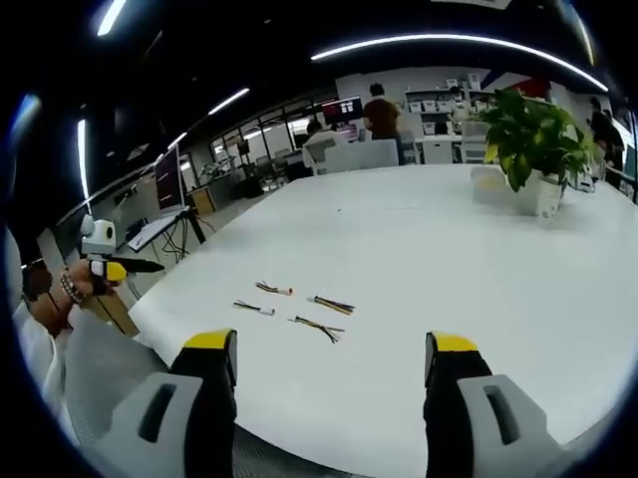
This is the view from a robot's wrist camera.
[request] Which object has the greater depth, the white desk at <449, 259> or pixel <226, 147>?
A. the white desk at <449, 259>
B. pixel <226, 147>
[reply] B
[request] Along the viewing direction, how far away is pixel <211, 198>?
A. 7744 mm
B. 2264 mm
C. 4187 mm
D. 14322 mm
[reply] C
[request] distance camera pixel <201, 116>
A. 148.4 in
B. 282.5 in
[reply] A
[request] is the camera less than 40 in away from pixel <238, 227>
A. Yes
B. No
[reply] A
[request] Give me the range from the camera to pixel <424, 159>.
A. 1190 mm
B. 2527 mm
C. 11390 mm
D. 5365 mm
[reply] B
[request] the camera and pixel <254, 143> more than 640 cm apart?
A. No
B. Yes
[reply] A
